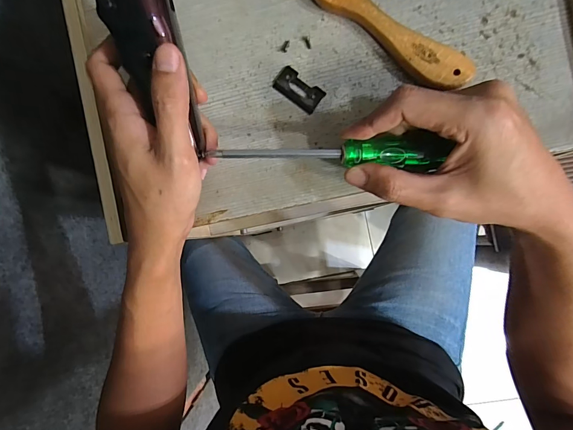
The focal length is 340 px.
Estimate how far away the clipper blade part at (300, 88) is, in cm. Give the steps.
Edge pixels: (277, 74), (318, 105)
Physical size ≈ 4.3 cm
Size in pixels = √((318 − 277)² + (105 − 74)²) = 51 px
Depth = focal length × physical size ÷ size in pixels = 340 × 4.3 ÷ 51 = 28.7 cm
